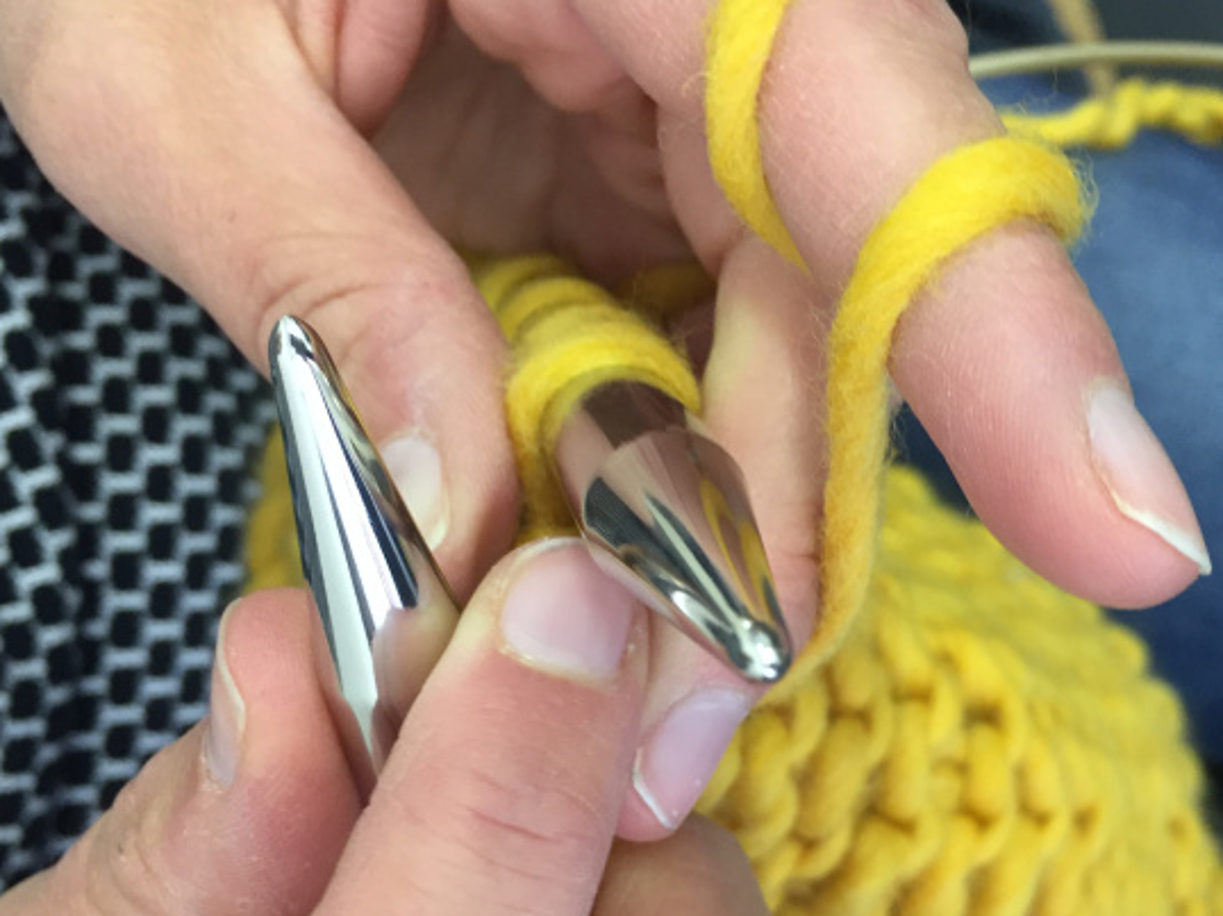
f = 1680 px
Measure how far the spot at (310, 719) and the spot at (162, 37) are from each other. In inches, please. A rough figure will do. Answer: roughly 3 inches
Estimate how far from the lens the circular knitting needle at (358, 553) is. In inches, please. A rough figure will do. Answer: Close to 5 inches.
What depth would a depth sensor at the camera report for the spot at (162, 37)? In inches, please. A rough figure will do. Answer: Estimated at 6 inches.
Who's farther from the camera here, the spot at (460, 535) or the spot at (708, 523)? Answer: The spot at (460, 535) sits farther back.
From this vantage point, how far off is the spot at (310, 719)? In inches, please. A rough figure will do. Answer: I'd say 5 inches.
